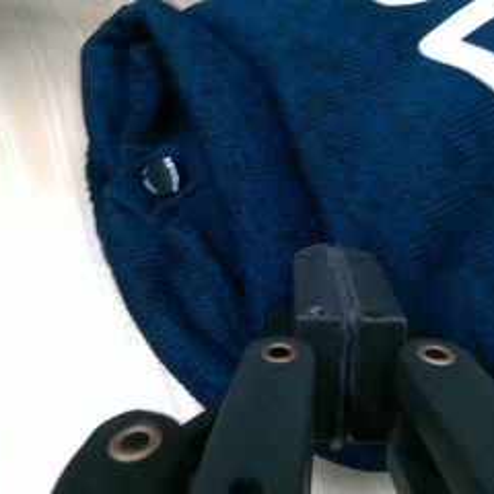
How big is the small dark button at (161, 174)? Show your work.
Physical span: about 1.3 cm
Edges: (161, 157), (161, 196)
Span in the image = 196 - 157 = 39 px
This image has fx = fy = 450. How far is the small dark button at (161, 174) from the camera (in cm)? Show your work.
Depth = focal length * physical span / span in the image = 450 * 1.3 / 39 = 15.0 cm
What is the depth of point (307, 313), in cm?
7.9
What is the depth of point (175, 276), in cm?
13.0
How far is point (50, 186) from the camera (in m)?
0.19
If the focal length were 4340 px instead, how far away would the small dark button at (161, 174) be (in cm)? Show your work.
Depth = focal length * physical span / span in the image = 4340 * 1.3 / 39 = 144.7 cm
